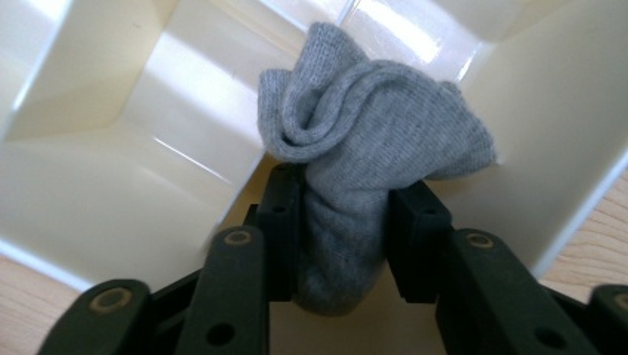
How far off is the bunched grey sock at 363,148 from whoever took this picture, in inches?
around 3.1 inches
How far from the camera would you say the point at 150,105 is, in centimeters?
around 12.6 centimeters
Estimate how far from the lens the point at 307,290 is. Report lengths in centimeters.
around 8.8 centimeters
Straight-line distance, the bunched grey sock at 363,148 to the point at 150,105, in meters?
around 0.093 meters
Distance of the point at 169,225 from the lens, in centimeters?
around 9.5 centimeters
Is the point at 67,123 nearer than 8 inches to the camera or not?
yes
